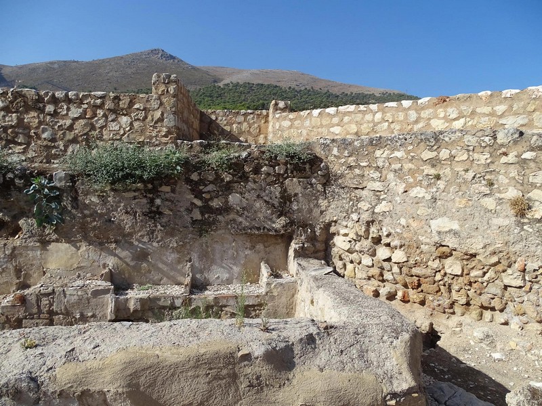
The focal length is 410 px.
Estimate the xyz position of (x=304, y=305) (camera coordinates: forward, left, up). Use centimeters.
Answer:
(440, -36, -110)

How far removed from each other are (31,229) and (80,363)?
3148 mm

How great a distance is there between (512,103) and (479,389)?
3.39 m

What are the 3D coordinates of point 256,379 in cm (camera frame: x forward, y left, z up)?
(228, 8, -98)

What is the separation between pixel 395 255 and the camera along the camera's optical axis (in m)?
4.81

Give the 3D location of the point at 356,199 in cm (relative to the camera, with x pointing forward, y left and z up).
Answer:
(515, -107, 4)

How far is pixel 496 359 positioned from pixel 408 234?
1.51 metres

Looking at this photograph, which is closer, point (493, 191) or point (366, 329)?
point (366, 329)

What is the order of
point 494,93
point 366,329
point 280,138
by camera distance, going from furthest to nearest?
point 280,138, point 494,93, point 366,329

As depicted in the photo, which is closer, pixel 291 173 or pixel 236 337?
pixel 236 337

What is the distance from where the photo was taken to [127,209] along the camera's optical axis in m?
4.89

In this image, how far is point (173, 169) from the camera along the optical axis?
4953mm

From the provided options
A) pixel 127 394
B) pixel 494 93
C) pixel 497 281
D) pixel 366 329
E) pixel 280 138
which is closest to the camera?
pixel 127 394

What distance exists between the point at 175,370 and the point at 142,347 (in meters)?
0.23

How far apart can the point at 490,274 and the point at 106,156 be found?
4.46 m

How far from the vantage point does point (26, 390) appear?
2018 millimetres

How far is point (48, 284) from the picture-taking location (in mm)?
4641

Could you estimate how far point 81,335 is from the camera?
241cm

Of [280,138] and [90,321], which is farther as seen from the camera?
[280,138]

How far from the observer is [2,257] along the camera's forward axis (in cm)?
466

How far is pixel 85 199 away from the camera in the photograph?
191 inches

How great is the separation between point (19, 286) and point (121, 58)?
45150 mm

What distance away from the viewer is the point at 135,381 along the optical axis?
2135mm
